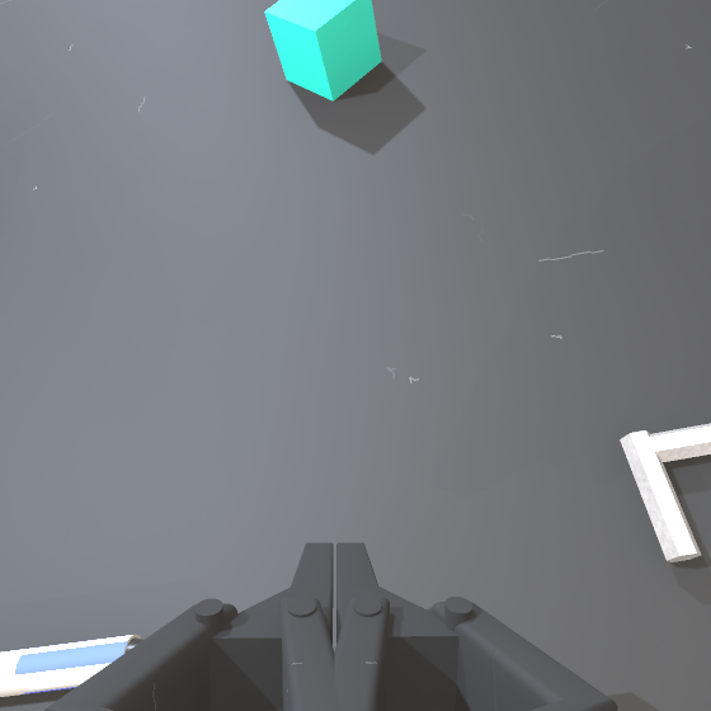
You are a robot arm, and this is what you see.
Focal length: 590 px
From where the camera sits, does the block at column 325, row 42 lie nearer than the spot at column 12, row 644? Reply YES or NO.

NO

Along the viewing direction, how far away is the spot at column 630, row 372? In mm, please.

163 millimeters

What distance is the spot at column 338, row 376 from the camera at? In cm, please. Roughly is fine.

18 centimeters

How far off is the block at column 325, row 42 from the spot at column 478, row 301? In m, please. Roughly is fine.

0.13 meters

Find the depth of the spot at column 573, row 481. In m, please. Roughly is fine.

0.15 meters

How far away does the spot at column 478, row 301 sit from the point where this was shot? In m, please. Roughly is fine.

0.19 meters

